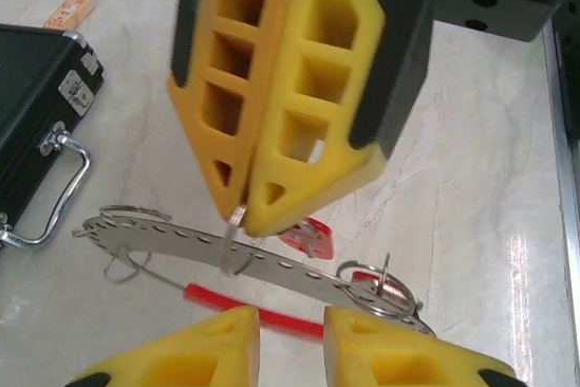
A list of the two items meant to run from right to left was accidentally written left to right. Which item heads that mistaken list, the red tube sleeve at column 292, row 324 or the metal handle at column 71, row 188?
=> The metal handle
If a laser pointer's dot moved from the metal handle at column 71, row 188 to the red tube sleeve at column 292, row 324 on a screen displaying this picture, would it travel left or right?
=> Right
